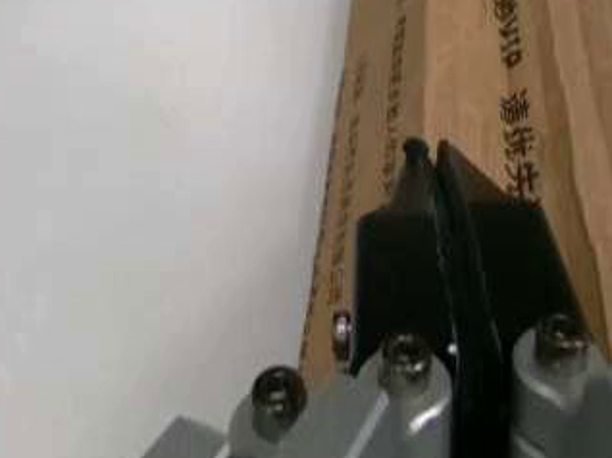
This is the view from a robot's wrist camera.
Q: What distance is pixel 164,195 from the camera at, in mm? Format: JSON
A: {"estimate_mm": 169}
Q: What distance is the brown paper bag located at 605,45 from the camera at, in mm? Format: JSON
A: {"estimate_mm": 139}
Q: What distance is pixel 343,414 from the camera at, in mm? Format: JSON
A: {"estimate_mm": 80}
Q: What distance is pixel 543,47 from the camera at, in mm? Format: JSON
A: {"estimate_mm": 148}
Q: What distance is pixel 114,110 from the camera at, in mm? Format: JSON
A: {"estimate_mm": 180}
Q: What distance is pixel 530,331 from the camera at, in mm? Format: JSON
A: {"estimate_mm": 89}
